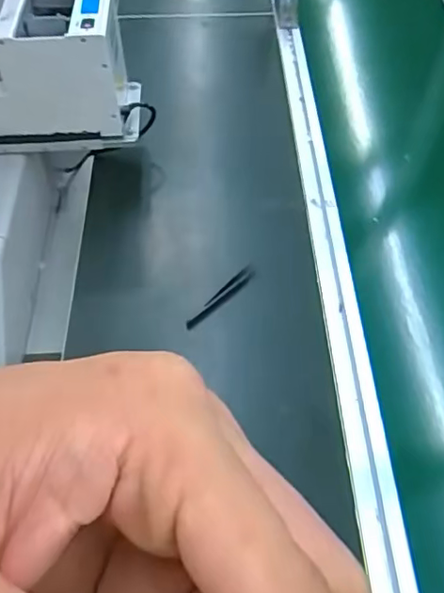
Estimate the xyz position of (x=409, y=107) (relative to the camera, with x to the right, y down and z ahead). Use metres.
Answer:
(0.422, -0.426, 1.246)

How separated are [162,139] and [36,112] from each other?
25.5 centimetres

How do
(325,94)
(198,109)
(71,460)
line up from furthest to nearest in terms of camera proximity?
(325,94), (198,109), (71,460)

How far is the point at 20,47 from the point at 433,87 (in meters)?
0.906

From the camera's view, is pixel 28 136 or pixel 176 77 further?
pixel 176 77

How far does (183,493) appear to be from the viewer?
0.100m

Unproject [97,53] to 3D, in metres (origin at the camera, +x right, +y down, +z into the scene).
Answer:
(-0.139, -0.271, 0.610)

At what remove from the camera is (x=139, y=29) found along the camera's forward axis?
1.027 metres

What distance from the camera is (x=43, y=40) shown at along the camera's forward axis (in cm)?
59.7

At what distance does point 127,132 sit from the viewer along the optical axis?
714 millimetres

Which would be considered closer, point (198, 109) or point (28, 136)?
point (28, 136)

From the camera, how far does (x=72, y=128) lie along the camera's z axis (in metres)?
0.693

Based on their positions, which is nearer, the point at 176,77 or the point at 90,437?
the point at 90,437

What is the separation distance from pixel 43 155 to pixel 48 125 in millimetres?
49

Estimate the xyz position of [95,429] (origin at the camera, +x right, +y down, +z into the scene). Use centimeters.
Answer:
(-2.2, 2.3, 10.0)

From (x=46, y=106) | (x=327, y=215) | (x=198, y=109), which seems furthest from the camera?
(x=198, y=109)

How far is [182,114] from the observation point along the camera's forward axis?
0.917 meters

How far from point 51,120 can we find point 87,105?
53 mm

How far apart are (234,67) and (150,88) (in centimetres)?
15.1

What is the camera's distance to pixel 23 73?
2.094ft

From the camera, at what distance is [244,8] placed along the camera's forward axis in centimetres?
102.7

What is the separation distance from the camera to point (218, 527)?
0.324ft

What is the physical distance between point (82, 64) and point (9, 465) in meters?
0.614
